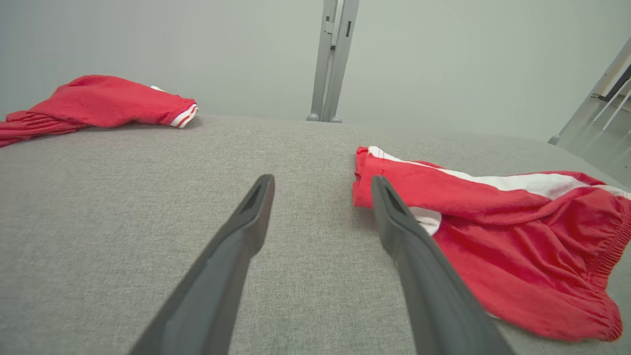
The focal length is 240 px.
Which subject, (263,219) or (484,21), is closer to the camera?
(263,219)

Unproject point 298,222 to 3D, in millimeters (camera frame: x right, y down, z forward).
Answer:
(-16, 51, 232)

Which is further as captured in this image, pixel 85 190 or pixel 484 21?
pixel 484 21

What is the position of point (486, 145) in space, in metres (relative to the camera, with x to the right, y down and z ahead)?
(0.324, -0.045, 0.450)

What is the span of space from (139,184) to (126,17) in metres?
0.53

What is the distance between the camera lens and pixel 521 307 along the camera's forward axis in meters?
0.18

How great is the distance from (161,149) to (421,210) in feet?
0.99

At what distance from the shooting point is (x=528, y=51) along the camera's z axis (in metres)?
0.70

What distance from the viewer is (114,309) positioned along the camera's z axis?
0.518ft

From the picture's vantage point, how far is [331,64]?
2.186ft

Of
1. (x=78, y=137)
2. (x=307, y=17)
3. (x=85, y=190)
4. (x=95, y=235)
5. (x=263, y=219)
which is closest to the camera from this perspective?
(x=263, y=219)

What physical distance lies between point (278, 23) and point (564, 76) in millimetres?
957

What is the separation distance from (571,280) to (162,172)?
41.5 cm

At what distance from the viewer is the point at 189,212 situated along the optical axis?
0.741 feet

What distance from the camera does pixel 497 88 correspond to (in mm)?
767

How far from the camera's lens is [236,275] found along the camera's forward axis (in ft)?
0.22

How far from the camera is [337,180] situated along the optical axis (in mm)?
290

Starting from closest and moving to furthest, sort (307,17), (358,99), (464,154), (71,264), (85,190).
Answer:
(71,264)
(85,190)
(464,154)
(307,17)
(358,99)

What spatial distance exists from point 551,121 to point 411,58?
68.6 cm

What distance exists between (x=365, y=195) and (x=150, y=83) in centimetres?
68.2

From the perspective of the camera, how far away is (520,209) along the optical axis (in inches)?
8.92

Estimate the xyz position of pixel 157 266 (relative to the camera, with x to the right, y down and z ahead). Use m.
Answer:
(-0.123, 0.076, 0.184)

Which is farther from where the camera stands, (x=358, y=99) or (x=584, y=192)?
(x=358, y=99)
